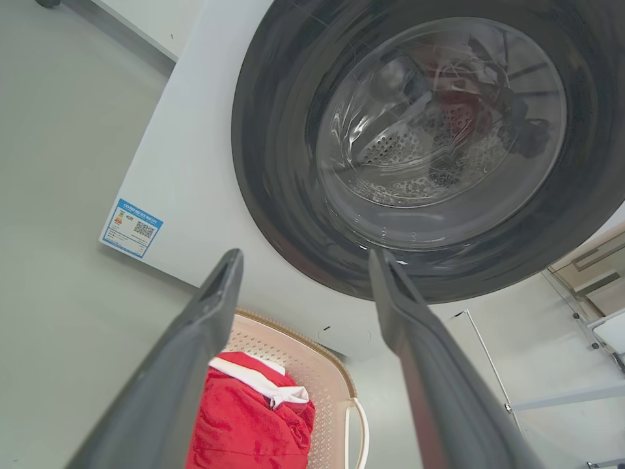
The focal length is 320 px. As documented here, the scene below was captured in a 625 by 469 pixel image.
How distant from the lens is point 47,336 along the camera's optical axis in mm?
416

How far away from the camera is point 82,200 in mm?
564

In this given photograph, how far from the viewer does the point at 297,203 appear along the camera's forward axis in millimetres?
453

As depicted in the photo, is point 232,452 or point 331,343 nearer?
point 232,452

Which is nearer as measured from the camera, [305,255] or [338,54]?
[338,54]

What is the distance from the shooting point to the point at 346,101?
0.395m

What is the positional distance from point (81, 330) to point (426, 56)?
22.98 inches

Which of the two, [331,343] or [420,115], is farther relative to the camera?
[331,343]

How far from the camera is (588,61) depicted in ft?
1.047

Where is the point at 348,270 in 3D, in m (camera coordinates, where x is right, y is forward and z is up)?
(0.058, 0.509, -0.056)

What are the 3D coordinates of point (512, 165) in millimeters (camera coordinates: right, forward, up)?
(271, 437, 94)

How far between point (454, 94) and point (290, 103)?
0.201 metres

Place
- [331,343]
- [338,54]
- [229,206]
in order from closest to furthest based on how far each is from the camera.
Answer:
1. [338,54]
2. [229,206]
3. [331,343]

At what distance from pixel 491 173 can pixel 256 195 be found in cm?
33.0

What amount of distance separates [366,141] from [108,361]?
48.6cm

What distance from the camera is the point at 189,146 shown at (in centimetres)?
43.0

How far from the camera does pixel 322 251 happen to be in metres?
0.494

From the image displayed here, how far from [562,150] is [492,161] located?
0.259 feet

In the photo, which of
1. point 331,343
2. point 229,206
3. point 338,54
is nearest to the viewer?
point 338,54

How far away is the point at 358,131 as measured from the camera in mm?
433

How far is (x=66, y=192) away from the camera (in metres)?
0.553

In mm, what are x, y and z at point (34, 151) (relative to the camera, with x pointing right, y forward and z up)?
(-495, 550, 149)

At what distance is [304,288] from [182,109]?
0.354 m
